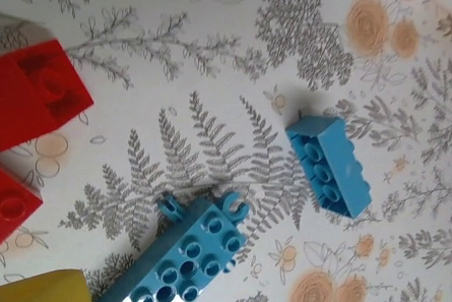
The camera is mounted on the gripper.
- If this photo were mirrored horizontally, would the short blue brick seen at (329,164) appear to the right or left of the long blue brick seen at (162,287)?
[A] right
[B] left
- B
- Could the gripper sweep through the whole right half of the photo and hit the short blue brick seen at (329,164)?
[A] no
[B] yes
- B
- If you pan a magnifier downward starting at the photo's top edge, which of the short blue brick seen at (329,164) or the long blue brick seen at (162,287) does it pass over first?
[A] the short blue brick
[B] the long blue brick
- A
